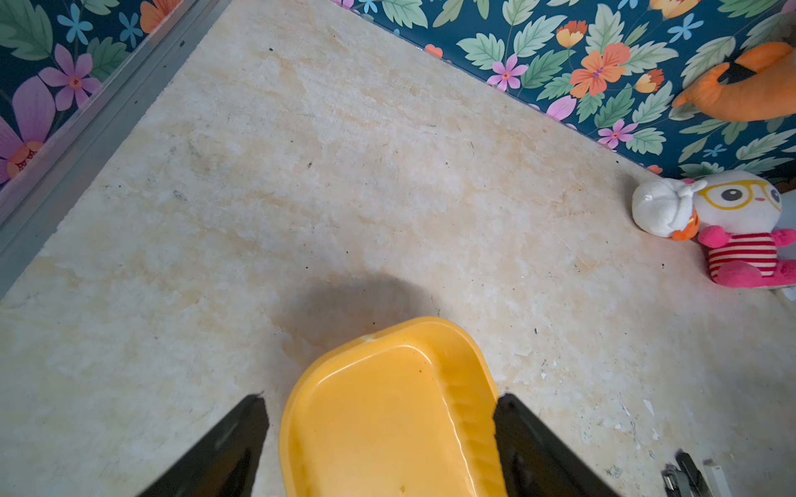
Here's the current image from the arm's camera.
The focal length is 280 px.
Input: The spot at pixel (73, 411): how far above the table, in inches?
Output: 0.0
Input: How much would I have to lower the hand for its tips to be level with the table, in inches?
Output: 6.8
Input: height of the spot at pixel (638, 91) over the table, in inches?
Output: 3.3
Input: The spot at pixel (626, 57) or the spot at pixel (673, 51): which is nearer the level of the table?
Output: spot at pixel (626, 57)
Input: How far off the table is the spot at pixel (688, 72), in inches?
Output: 5.0
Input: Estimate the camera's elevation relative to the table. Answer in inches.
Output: 10.8
